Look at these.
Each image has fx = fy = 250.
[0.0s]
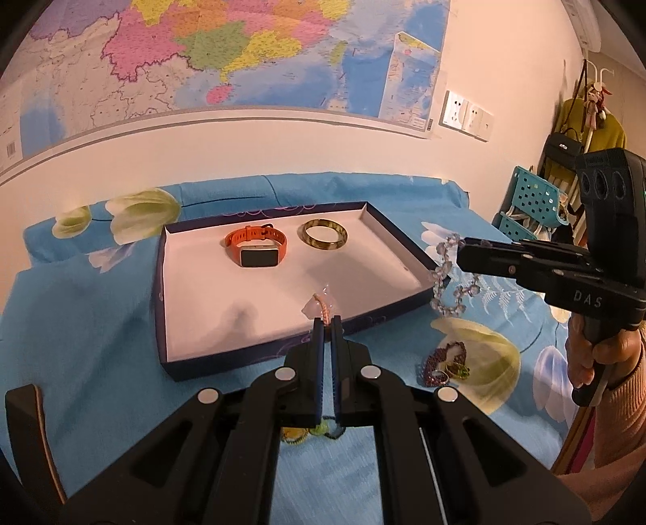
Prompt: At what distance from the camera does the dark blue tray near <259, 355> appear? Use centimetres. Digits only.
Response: 17.6

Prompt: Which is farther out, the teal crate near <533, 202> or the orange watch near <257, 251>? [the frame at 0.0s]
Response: teal crate

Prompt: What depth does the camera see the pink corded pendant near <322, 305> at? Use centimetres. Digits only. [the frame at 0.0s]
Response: 14.1

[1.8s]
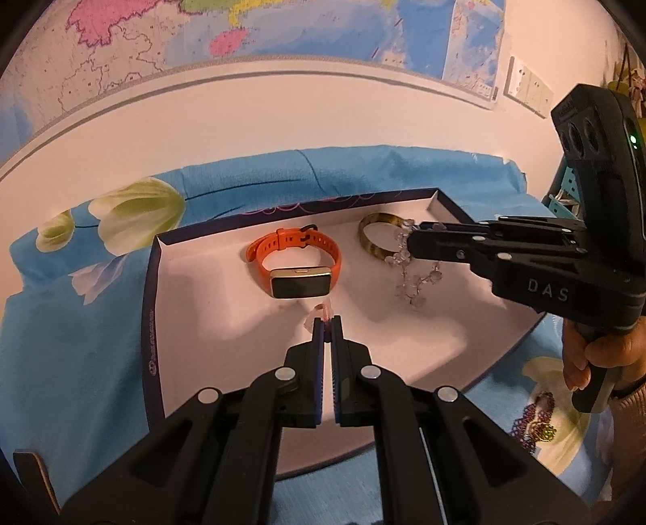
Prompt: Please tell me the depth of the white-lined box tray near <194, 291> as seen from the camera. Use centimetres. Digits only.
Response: 17.3

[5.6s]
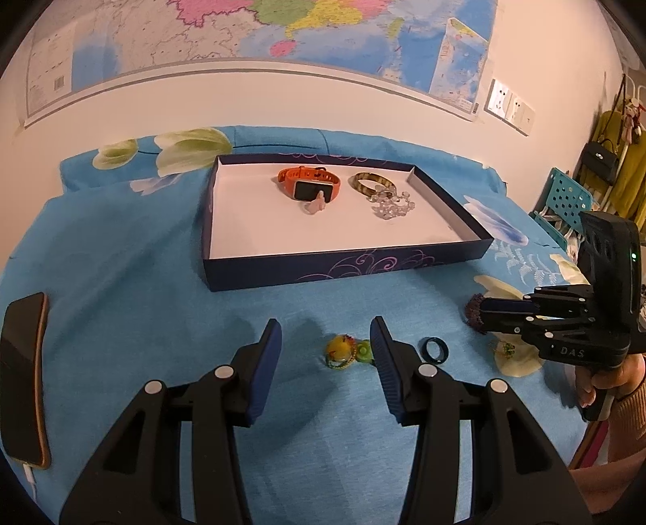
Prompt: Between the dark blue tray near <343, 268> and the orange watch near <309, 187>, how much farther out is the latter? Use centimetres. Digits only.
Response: 6.7

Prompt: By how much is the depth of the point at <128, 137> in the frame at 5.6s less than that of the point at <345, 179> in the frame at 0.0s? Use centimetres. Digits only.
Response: 17.0

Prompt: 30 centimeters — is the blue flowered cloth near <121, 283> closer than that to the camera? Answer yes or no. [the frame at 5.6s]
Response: yes

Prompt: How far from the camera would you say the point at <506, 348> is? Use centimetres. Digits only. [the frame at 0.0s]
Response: 22.6

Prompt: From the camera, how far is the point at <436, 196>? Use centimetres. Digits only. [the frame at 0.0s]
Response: 55.8

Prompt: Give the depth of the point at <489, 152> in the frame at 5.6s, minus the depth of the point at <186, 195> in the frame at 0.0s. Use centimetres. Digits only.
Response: 18.8

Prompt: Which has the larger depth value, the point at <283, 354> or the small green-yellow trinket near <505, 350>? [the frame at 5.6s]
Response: small green-yellow trinket near <505, 350>

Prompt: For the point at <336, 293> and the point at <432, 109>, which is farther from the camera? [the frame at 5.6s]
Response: point at <432, 109>

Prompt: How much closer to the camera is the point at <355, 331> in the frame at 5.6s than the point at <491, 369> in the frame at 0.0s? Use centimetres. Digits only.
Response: 3.8

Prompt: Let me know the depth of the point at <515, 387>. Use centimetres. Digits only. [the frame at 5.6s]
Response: 14.1

